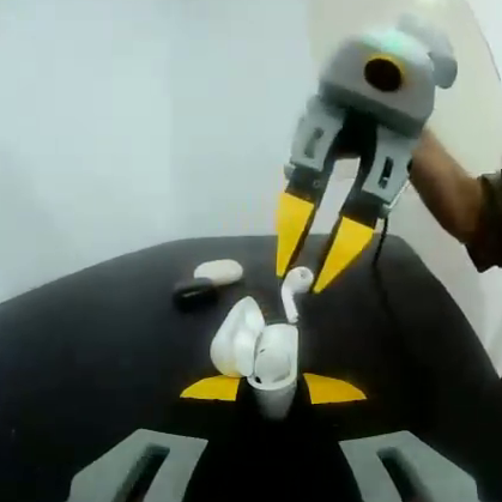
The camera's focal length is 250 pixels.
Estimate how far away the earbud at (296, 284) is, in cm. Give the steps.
Real size ≈ 2.8 cm
Endpoints: (285, 312), (304, 267)
Size in pixels = √((304 - 285)² + (312 - 267)²) = 49 px
Depth = focal length · real size / size in pixels = 250 · 2.8 / 49 = 14.3 cm
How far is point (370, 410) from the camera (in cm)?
6.9
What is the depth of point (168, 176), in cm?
77.0
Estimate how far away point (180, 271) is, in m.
0.403
